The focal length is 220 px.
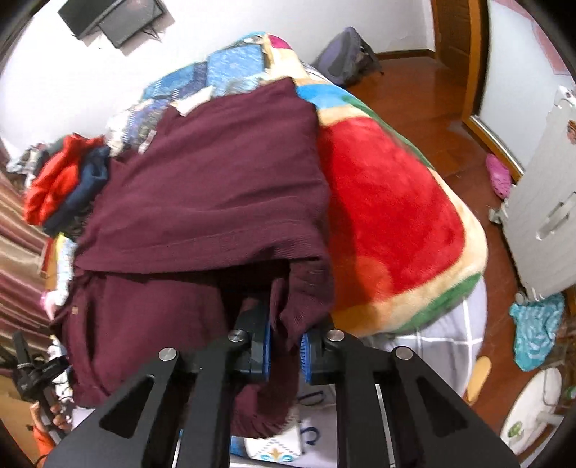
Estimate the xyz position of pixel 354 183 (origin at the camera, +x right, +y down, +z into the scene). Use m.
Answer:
(0.051, -0.039, 0.146)

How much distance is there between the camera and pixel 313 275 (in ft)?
0.297

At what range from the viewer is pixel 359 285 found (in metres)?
0.129

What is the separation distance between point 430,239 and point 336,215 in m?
0.070

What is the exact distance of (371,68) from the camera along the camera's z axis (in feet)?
3.708

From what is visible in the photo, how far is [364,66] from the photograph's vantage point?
3.551 feet

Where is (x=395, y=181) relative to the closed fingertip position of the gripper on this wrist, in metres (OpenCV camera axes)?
(0.083, -0.078, 0.015)

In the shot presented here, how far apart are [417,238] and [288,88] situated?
0.211 metres

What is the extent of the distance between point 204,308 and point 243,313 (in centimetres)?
3.5

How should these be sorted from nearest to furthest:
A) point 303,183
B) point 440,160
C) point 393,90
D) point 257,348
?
point 257,348
point 303,183
point 440,160
point 393,90

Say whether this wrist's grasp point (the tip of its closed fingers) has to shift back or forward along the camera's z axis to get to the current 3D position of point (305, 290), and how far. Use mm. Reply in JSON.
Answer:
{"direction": "back", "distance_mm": 38}

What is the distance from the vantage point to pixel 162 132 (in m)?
0.300

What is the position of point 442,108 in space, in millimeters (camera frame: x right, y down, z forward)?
(908, -730, 838)

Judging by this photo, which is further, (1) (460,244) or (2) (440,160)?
(2) (440,160)

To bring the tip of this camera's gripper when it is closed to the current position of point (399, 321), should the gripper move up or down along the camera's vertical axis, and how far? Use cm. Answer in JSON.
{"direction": "down", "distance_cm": 2.1}

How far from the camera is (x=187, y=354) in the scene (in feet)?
0.220

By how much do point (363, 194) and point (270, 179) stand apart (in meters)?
0.066

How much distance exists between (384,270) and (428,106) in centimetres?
130.9

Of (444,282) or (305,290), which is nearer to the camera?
(305,290)

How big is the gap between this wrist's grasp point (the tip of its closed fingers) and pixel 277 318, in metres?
0.040

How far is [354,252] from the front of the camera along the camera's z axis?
5.20 inches

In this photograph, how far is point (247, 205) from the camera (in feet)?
0.377

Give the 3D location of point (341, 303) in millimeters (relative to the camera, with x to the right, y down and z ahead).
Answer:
(38, 40, 130)

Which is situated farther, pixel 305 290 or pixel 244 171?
pixel 244 171

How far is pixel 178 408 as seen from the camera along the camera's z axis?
50mm

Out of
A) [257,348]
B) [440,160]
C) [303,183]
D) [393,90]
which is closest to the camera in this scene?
[257,348]
